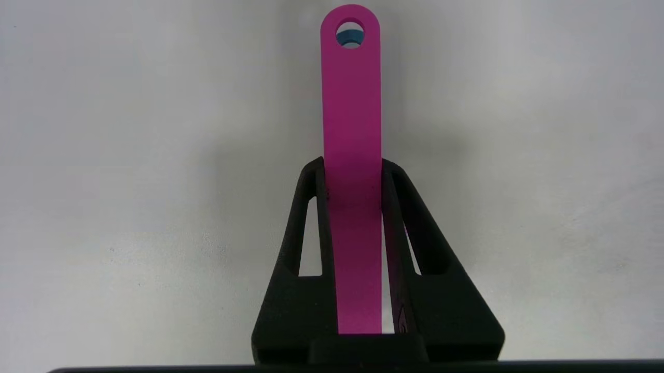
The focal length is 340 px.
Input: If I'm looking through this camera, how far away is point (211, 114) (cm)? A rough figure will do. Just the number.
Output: 13
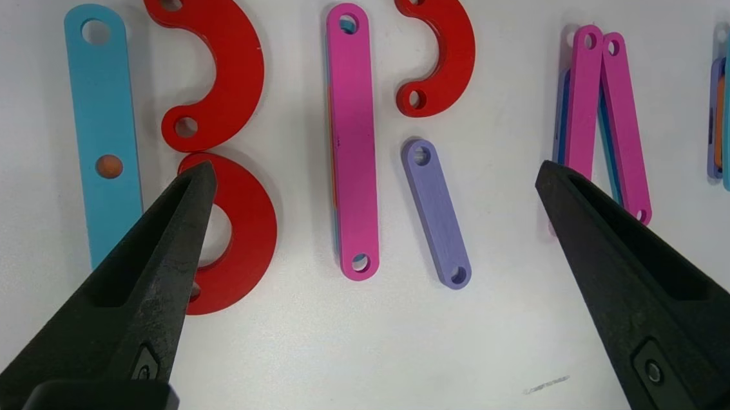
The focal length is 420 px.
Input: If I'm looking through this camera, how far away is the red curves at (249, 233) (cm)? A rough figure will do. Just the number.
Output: 18
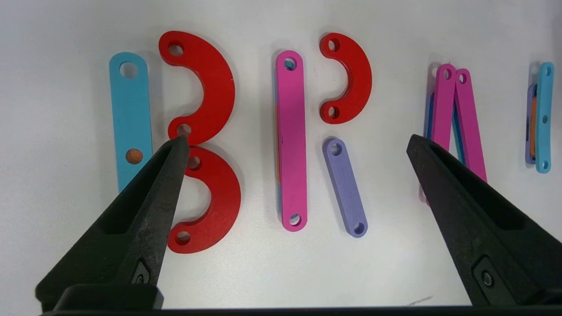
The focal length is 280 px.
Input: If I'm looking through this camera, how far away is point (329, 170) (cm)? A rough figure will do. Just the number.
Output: 23
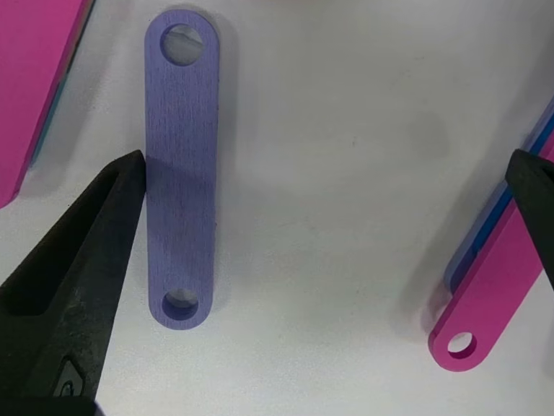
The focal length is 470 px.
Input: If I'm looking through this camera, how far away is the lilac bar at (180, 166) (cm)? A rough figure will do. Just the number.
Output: 12
